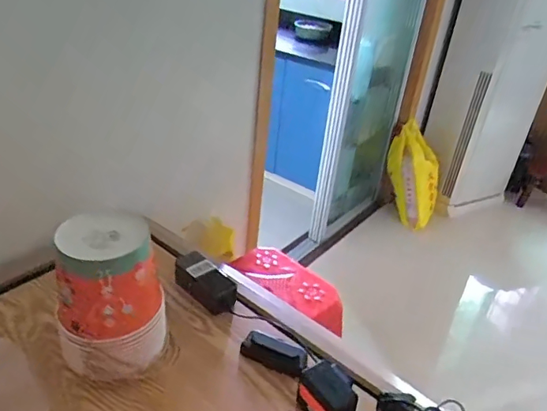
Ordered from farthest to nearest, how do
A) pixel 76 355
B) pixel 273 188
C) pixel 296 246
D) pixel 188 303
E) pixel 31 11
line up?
pixel 273 188 > pixel 296 246 > pixel 31 11 > pixel 188 303 > pixel 76 355

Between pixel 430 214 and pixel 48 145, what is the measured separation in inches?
75.84

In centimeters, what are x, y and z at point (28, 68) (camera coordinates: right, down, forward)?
(-62.9, -35.2, 121.5)

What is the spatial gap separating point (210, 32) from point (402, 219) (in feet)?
5.153

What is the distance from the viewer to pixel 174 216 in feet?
4.641

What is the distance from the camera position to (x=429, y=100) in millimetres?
2248

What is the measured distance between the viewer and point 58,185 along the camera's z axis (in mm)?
1318

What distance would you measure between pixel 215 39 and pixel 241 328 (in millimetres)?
900

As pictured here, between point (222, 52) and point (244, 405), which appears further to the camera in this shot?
point (222, 52)

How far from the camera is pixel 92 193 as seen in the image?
1346mm

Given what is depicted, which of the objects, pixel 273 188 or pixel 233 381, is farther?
pixel 273 188

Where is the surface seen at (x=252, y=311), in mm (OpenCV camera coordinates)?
(-38, 188, 852)

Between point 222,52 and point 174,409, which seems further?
point 222,52

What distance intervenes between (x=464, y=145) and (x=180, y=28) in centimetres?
162.2

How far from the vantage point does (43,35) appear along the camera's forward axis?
119.9cm

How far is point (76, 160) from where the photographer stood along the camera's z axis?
1306 millimetres

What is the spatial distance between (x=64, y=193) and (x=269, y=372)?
0.859m

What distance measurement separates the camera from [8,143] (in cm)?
125.8

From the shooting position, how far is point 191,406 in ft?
2.310

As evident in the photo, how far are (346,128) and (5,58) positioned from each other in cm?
123.8

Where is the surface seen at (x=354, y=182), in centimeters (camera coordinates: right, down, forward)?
(37.0, -10.3, 224.0)

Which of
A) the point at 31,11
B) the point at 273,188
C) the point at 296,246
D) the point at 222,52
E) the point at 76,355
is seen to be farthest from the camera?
the point at 273,188

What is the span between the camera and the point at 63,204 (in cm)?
133.2
